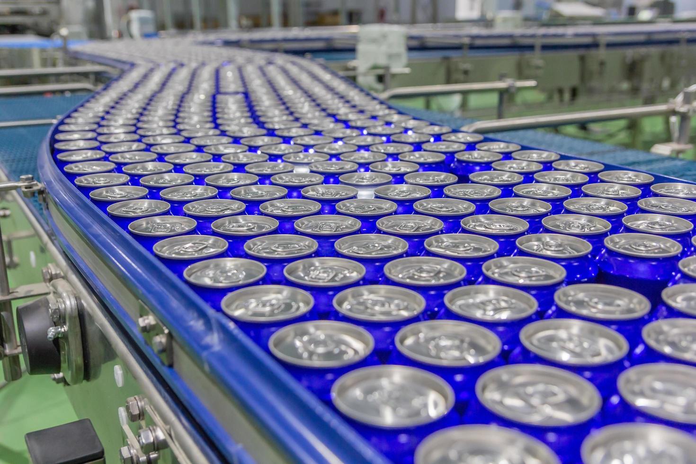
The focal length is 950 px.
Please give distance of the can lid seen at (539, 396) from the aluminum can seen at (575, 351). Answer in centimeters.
4.3cm.
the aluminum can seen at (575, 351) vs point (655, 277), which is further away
Point (655, 277).
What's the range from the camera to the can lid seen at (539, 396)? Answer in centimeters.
41.8cm.
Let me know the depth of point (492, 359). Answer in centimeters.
43.5cm.
